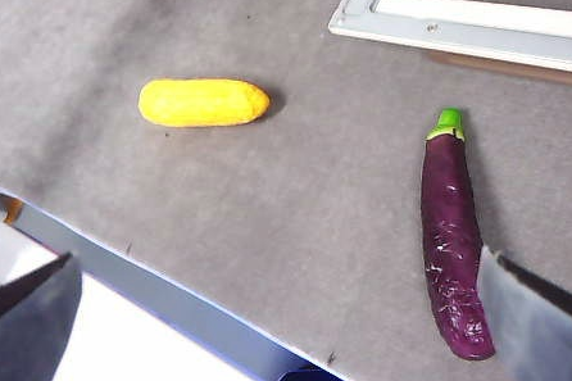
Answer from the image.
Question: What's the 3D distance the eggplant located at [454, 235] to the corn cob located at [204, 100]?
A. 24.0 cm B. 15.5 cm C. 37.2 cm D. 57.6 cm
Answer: A

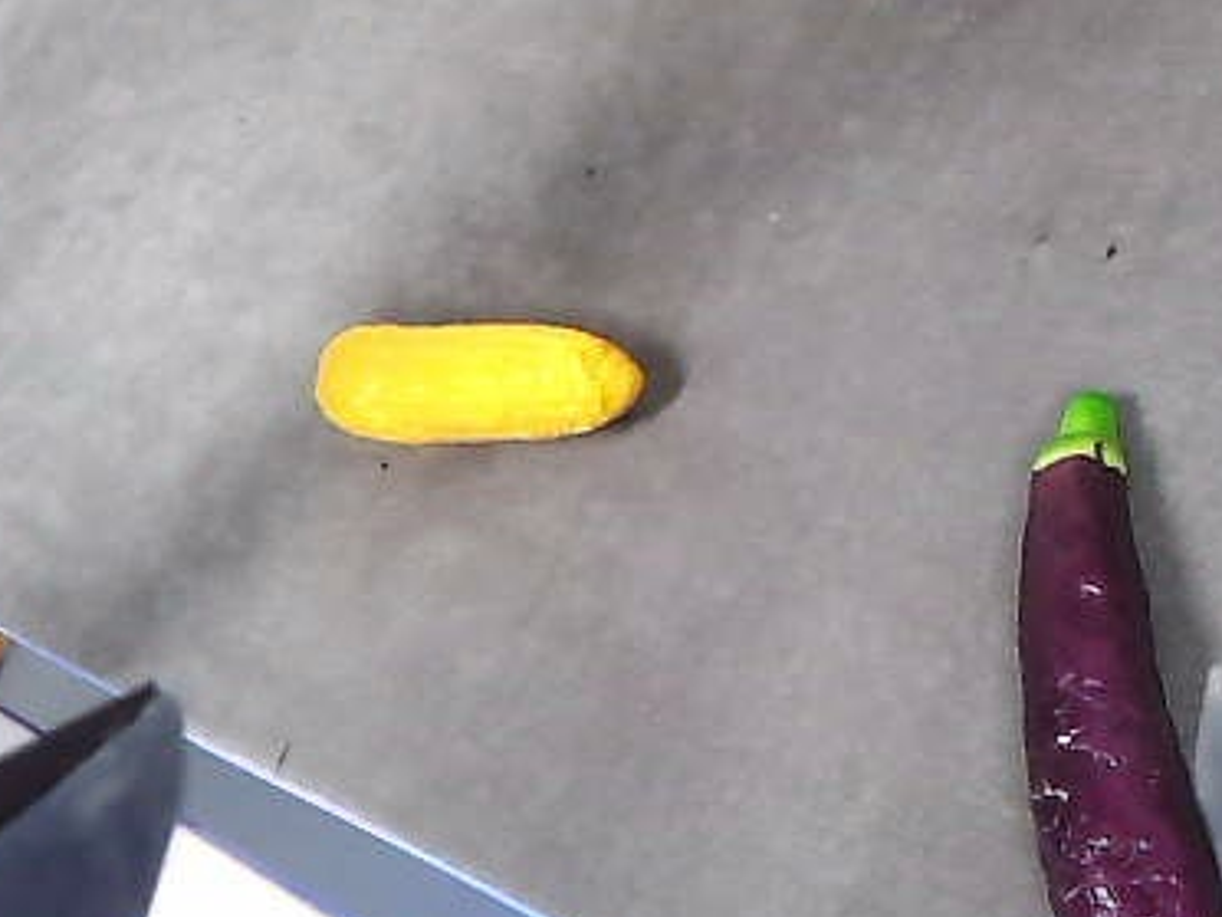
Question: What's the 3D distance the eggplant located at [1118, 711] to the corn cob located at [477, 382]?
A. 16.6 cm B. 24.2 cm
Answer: B

